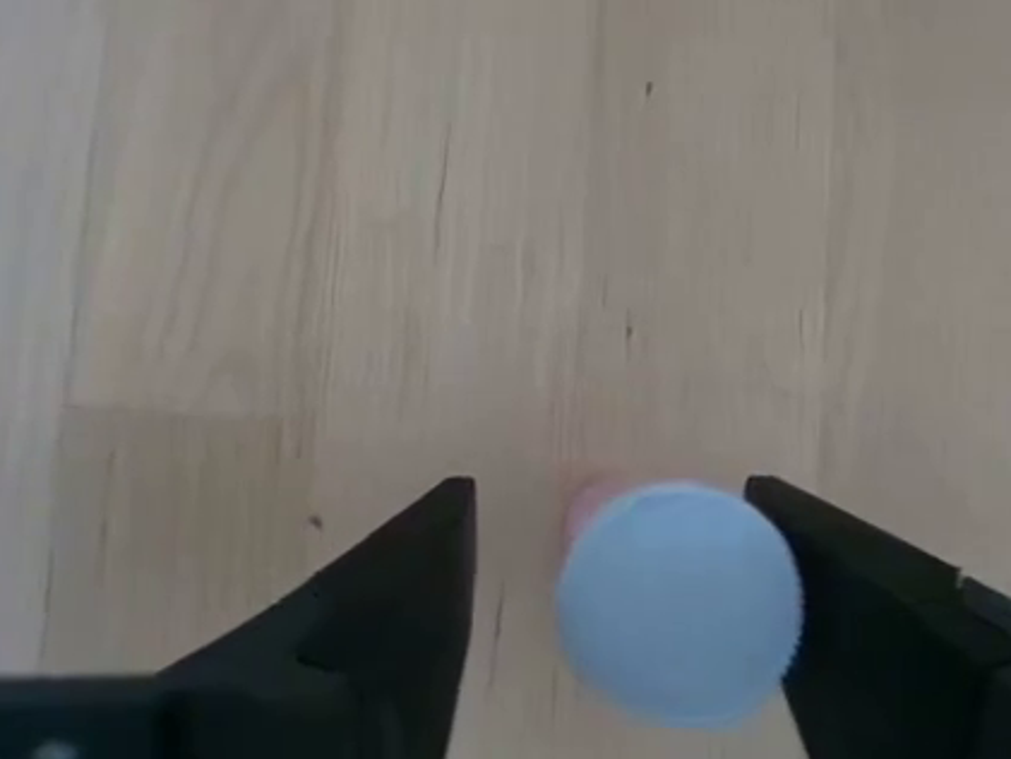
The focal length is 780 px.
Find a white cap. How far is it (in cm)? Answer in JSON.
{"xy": [678, 601], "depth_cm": 8.4}
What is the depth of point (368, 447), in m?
0.147
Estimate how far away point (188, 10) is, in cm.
15.2
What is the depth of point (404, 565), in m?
0.078
